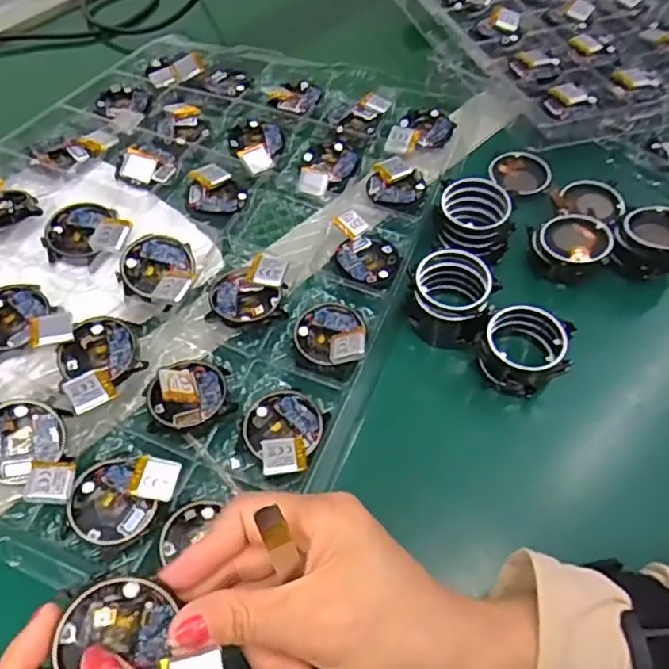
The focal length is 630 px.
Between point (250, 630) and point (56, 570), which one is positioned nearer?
point (250, 630)

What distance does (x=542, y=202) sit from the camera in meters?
0.460

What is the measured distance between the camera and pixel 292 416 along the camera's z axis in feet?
1.180

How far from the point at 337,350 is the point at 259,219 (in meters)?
0.125

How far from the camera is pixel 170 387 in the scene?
1.146 feet

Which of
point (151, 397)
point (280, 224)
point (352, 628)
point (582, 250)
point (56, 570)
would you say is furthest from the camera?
point (280, 224)

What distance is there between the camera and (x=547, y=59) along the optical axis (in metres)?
0.503

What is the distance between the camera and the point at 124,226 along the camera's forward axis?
0.397 meters

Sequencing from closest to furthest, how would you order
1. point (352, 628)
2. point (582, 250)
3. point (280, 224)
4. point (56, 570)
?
point (352, 628) → point (56, 570) → point (582, 250) → point (280, 224)

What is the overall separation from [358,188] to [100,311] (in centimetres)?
20.0

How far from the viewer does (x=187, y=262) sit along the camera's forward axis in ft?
1.319

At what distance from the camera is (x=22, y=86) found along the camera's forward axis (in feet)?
1.938

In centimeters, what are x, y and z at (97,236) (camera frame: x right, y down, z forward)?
(-14.8, -6.1, 39.5)

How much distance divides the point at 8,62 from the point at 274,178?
1.108ft

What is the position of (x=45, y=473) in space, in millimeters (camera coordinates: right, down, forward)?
(-146, 70, 319)

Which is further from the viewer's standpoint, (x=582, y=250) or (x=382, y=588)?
(x=582, y=250)

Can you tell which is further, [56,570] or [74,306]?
[74,306]

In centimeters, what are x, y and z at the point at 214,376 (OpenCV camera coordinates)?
(-7.0, 2.5, 36.6)

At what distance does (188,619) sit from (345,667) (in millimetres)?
58

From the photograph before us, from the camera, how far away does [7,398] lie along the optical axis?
0.350 m

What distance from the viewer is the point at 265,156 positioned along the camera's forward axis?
0.471 meters

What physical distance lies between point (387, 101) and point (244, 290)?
0.220 m

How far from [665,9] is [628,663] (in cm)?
55.0
